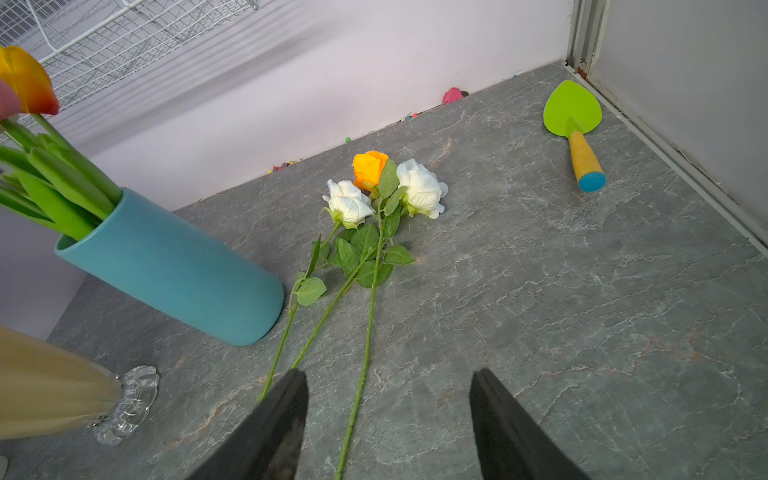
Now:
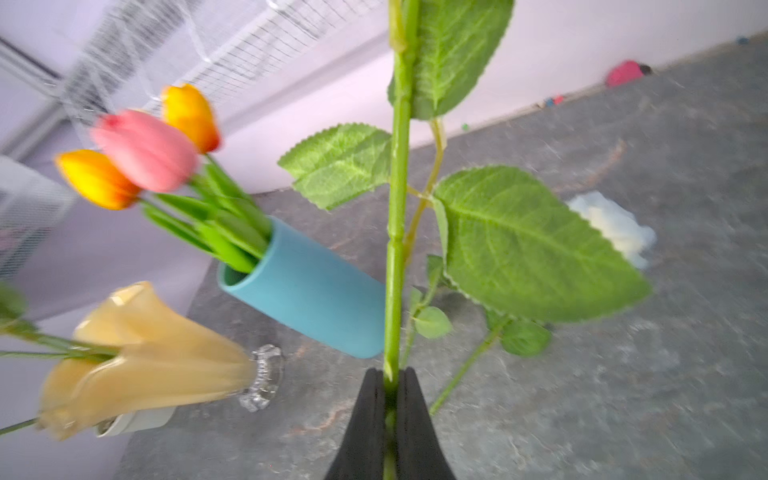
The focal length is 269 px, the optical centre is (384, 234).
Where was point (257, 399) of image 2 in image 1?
[121, 426]
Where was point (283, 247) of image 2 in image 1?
[128, 210]
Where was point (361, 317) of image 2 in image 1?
[236, 293]
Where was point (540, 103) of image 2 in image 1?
[402, 119]
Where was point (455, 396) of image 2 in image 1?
[332, 352]
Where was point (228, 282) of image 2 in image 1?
[60, 247]
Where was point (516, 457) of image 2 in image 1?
[379, 383]
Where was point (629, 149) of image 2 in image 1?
[454, 143]
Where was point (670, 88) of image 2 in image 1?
[476, 104]
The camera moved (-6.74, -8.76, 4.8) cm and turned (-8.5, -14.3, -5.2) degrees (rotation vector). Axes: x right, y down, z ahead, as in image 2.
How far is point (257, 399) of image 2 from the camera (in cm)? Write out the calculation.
Same point in image 1: (121, 426)
Lens distortion: small, but non-square pixels can throw off triangulation
Depth by eye ~ 42.0 cm
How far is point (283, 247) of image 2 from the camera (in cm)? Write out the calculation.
Same point in image 1: (128, 210)
Lens distortion: small
Corrected for the turn = (128, 210) rotated by (8.5, 14.3, 5.2) degrees = (233, 159)
Shift in y = 159 - 247 = -88 px
Pixels from centre = 159 - 234 = -75 px
Depth = (focal length * move down - pixels from centre * move ahead) / shift = (269 * (-8.76) - (-75) * 4.8) / (-88) = (-2356.44 - (-360)) / (-88) = -1996.44 / (-88) = 22.7 cm
